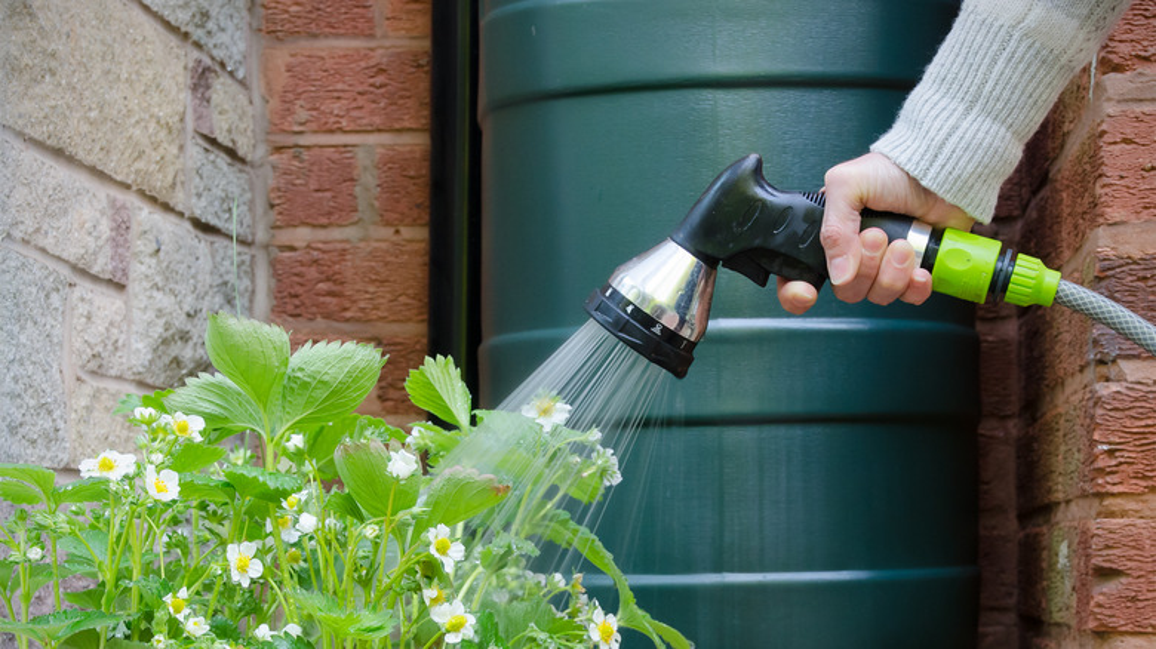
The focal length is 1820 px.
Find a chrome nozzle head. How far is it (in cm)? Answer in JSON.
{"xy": [658, 304], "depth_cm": 99.5}
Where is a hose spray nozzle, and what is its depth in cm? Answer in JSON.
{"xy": [786, 252], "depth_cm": 103.3}
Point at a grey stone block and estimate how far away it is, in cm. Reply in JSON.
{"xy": [168, 300], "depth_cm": 147.1}
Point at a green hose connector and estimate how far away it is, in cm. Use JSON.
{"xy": [965, 265], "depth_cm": 100.1}
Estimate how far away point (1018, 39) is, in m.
1.035
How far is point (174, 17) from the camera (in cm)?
148.6
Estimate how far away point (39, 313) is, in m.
1.242
